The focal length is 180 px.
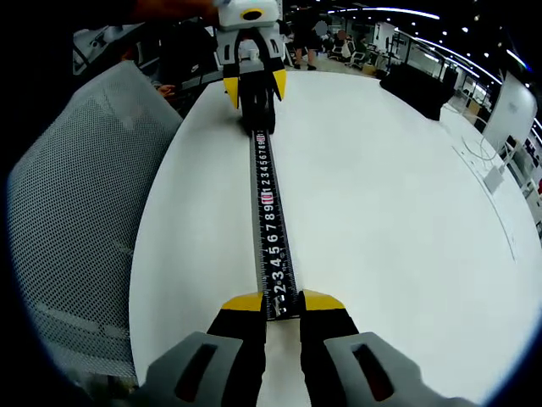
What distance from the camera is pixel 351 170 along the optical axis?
197mm

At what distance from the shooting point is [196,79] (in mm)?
786

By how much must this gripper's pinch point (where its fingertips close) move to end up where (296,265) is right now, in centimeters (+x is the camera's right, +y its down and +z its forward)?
(1.1, -1.5, 1.3)

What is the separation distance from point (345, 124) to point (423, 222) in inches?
7.64

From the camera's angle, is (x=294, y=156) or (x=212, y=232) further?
(x=294, y=156)

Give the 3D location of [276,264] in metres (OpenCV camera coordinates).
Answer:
(-0.001, 0.042, 0.129)

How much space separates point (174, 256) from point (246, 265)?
0.070 m

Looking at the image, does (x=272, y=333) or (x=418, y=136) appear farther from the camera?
(x=418, y=136)

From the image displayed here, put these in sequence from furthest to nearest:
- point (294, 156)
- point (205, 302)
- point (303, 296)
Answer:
point (294, 156)
point (205, 302)
point (303, 296)

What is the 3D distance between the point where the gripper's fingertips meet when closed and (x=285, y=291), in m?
0.009

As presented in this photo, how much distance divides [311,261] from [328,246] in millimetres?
20

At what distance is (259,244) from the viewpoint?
0.138m

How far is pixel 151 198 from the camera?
18.6 cm

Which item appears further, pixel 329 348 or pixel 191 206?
pixel 191 206

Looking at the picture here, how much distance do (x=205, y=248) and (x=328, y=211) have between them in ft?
0.389

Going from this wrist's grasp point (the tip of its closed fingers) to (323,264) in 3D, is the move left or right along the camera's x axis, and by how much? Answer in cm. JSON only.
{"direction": "right", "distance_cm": 3.3}

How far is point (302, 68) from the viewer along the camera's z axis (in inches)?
119.71

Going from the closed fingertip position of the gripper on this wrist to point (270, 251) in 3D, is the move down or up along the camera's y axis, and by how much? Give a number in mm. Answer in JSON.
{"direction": "up", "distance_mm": 28}

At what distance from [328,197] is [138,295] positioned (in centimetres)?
21.6

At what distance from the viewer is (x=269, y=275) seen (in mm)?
124

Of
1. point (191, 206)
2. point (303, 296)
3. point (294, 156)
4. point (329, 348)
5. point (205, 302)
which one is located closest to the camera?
point (329, 348)

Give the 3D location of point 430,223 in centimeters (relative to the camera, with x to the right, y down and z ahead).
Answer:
(17.6, 1.8, 15.1)

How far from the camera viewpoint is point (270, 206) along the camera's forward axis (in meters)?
0.158

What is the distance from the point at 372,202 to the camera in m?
0.170

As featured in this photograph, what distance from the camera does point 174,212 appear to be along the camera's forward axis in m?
0.173

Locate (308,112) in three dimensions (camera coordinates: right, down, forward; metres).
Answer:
(0.054, -0.167, 0.281)

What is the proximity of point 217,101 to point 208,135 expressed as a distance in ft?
0.517
